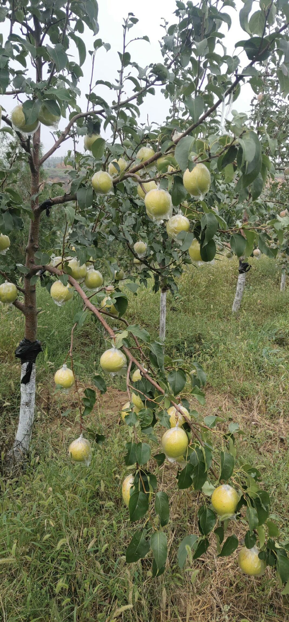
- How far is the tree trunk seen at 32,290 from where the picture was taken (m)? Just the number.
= 1.6
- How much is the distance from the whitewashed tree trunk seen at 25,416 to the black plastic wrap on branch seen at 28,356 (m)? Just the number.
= 0.3
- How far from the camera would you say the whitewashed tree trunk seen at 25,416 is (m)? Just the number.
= 1.8
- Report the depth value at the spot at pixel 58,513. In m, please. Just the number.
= 1.5
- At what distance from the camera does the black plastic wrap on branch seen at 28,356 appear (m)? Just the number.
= 1.7
